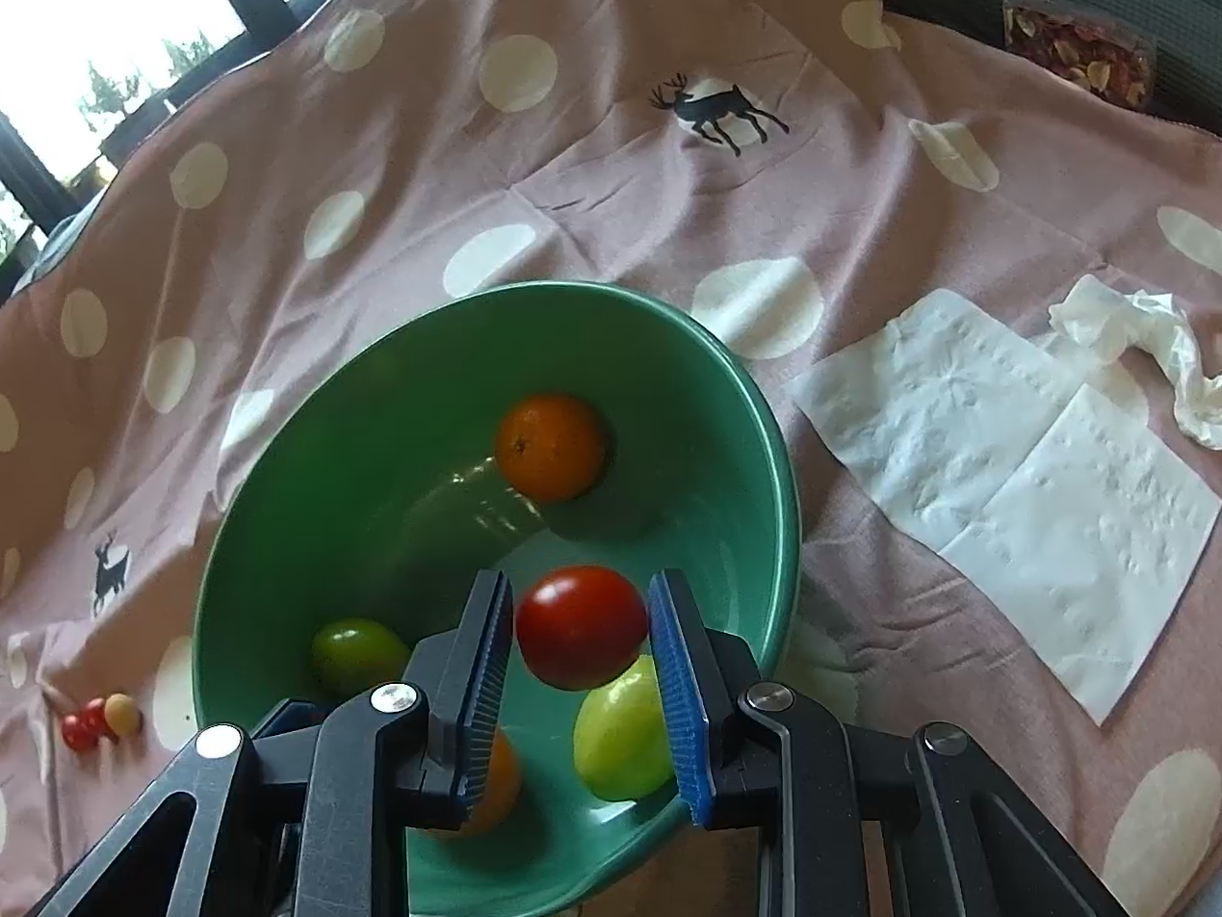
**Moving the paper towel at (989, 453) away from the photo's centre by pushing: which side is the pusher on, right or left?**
Left.

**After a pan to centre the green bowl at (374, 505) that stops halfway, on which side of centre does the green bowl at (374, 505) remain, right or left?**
Left.

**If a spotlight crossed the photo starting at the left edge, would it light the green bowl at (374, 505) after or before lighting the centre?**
Before.

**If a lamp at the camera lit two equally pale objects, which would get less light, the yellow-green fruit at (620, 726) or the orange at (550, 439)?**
The orange.

